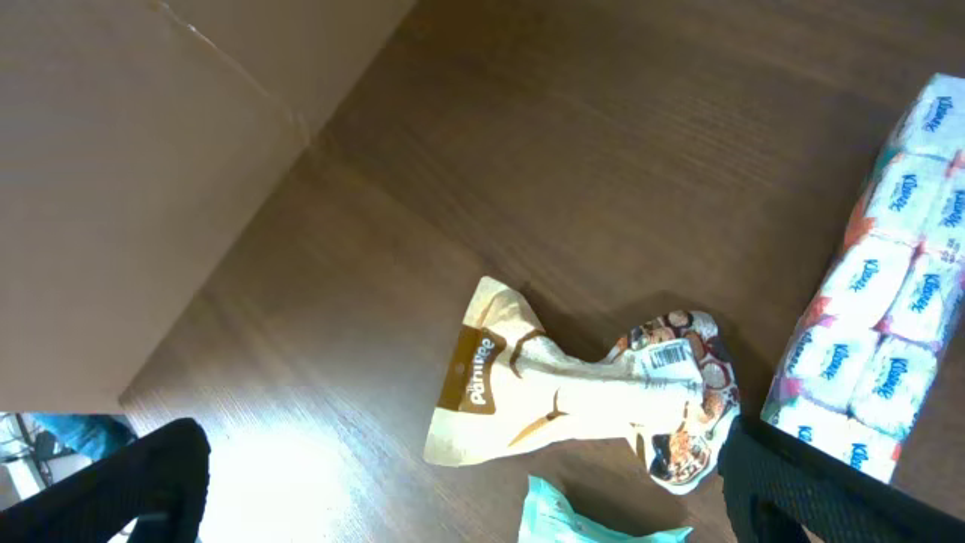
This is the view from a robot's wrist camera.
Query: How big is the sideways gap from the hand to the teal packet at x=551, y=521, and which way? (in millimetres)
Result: 47 millimetres right, more or less.
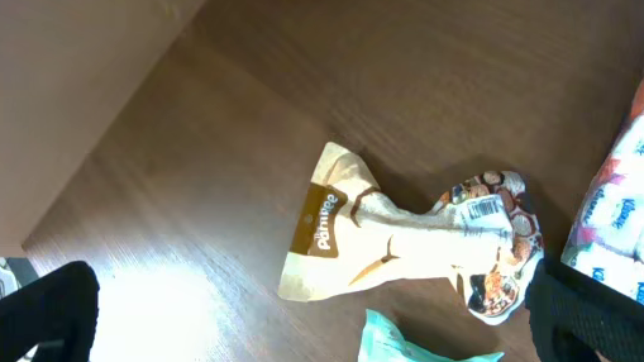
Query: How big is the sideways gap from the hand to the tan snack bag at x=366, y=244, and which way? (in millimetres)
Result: 34 millimetres right, more or less.
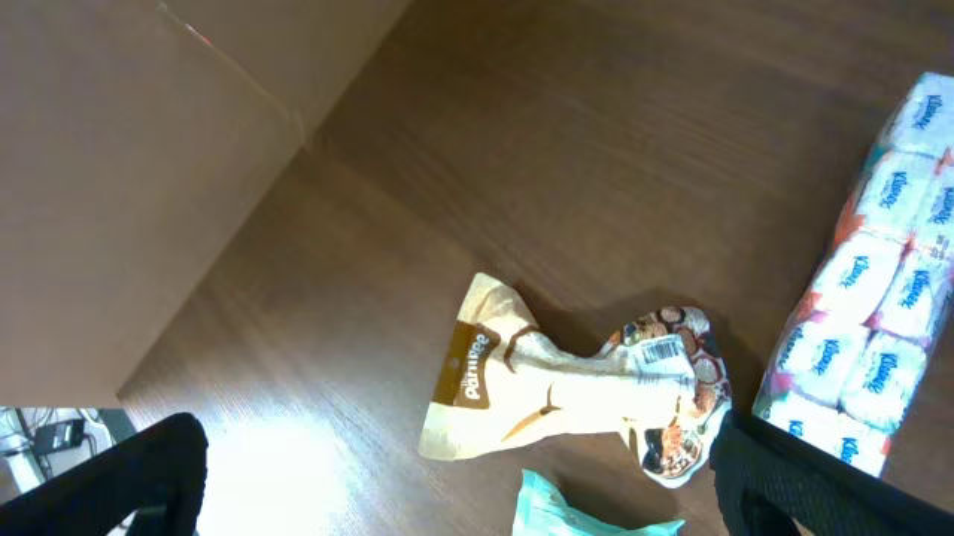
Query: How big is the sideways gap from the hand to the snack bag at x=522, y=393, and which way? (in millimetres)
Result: 33 millimetres right, more or less.
